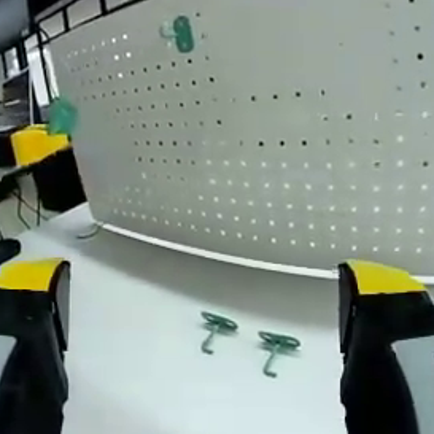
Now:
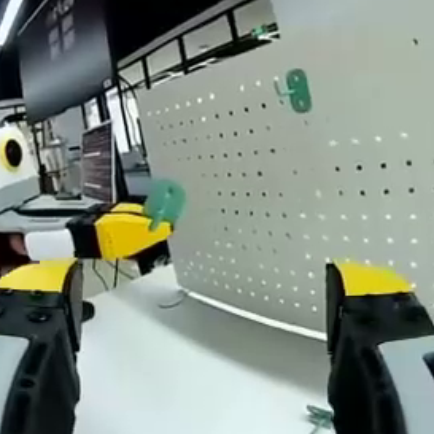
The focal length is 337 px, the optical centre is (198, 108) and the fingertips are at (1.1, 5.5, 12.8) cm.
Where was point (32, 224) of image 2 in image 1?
out of view
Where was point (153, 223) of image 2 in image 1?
[51, 130]
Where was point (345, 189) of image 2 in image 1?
[244, 125]
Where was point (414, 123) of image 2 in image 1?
[308, 64]
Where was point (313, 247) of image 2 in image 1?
[212, 174]
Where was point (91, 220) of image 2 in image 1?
[8, 134]
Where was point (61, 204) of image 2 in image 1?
out of view
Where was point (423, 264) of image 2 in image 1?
[317, 187]
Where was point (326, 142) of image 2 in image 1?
[225, 82]
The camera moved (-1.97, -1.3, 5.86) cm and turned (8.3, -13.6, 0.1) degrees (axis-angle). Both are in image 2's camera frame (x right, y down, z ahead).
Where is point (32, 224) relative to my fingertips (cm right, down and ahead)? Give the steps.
Match in image 1: out of view, so can't triangulate
Depth by eye ~ 19.5 cm
Right of the camera ~ -11.1 cm
Down from the camera ~ 7.8 cm
From the fingertips = (right, down, depth) - fingertips = (-11.1, 7.8, 19.5) - (1.1, 5.5, 12.8) = (-12.2, 2.3, 6.7) cm
Between the fingers? no
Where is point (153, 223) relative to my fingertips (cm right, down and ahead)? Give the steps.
Match in image 1: (51, 130)
Lens distortion: too large to triangulate
Depth by eye ~ 20.6 cm
Right of the camera ~ -2.9 cm
Down from the camera ~ 7.4 cm
From the fingertips = (right, down, depth) - fingertips = (-2.9, 7.4, 20.6) - (1.1, 5.5, 12.8) = (-4.0, 1.9, 7.8) cm
Between the fingers? no
